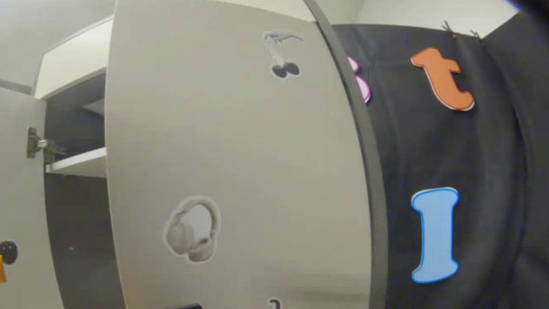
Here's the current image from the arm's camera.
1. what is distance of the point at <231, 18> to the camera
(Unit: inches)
approx. 10.6 inches
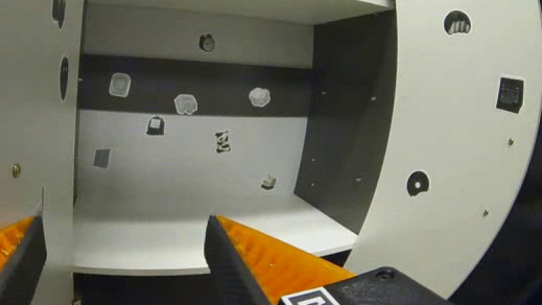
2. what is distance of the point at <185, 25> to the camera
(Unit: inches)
approx. 22.7 inches
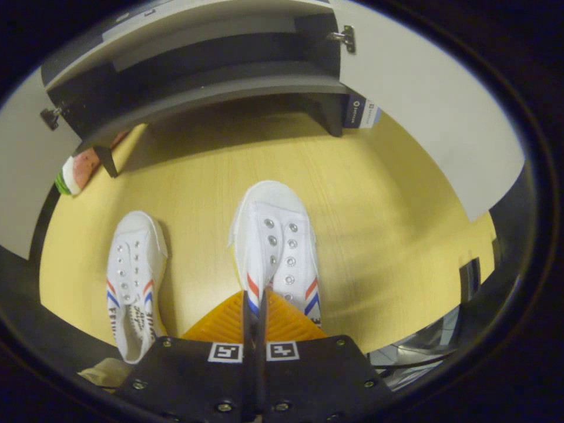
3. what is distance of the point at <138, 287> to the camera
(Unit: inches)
approx. 5.6 inches
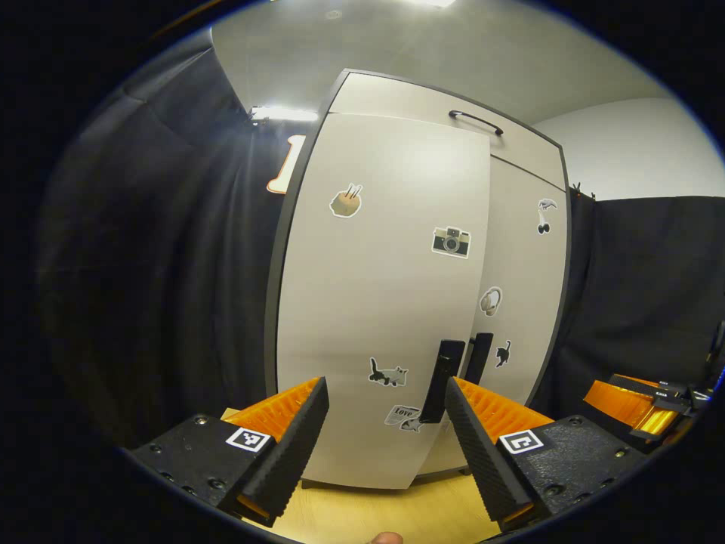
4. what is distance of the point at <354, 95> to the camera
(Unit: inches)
approx. 13.0 inches
